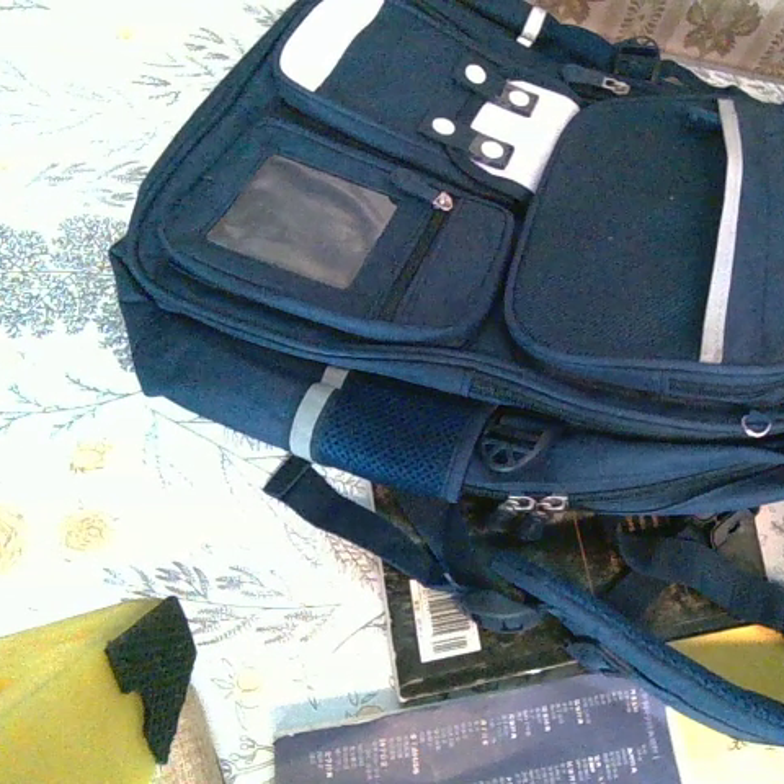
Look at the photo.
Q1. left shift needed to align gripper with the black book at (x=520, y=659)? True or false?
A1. false

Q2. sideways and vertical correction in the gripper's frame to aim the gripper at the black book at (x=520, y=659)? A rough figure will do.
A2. right 0.01 metres, then down 0.18 metres

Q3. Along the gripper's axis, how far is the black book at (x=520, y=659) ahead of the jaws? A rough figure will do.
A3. approximately 0.15 metres

